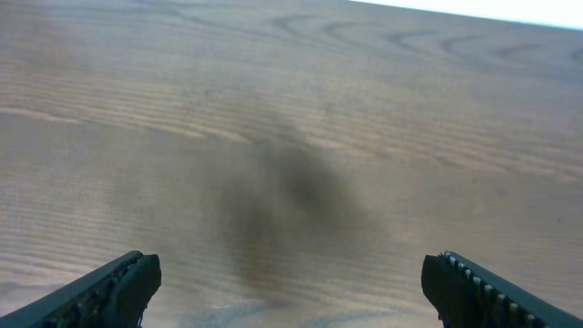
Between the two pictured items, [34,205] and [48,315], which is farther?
[34,205]

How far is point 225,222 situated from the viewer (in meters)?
0.33

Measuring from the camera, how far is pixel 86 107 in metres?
0.39

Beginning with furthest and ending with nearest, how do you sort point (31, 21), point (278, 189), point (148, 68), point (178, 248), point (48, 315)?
1. point (31, 21)
2. point (148, 68)
3. point (278, 189)
4. point (178, 248)
5. point (48, 315)

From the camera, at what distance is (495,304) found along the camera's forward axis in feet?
0.22

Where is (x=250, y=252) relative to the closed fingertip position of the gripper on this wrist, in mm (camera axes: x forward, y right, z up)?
(218, -44, -60)

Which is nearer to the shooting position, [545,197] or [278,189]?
[278,189]

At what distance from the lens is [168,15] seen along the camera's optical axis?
0.50m

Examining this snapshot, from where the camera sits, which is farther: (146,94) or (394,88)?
(394,88)

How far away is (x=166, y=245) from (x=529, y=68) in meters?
0.62

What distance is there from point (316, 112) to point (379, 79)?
0.12 m

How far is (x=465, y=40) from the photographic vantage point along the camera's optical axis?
1.719 feet

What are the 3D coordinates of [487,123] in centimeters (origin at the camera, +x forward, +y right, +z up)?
(42.9, 28.3, 6.0)

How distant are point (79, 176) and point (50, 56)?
221 millimetres

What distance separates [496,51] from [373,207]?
0.40m

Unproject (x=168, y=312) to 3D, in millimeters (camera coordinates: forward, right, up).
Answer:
(280, -119, -141)

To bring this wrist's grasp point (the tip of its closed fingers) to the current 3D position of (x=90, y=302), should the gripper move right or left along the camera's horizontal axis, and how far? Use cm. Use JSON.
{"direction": "left", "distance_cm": 4.4}

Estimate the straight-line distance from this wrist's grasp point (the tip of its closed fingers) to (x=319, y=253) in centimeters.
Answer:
23.3

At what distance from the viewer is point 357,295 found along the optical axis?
0.984ft

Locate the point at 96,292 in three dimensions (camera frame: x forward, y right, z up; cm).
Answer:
(6.7, -4.5, -2.9)

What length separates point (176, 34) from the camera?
0.47 meters

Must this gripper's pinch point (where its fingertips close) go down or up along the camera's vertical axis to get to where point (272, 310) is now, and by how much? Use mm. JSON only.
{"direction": "down", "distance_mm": 109}

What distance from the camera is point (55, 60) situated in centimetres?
42.6

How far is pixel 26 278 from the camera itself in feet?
0.93

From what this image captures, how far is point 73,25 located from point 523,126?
0.71 m

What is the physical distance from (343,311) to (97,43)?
1.668 feet

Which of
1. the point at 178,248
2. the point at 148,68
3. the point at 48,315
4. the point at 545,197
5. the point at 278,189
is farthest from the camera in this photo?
the point at 148,68
